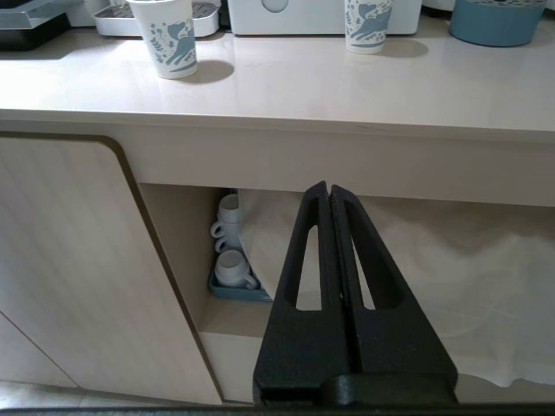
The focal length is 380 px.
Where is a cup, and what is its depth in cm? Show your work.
Pixel: (163, 16)
Edges: (143, 40), (194, 35)
Apparent size = sqrt((194 - 143)^2 + (40 - 35)^2) = 51 px
Real size ≈ 5.9 cm
Depth = focal length * real size / apparent size = 380 * 5.9 / 51 = 44.0 cm
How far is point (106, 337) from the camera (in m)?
0.79
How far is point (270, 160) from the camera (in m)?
0.44
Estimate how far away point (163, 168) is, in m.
0.47
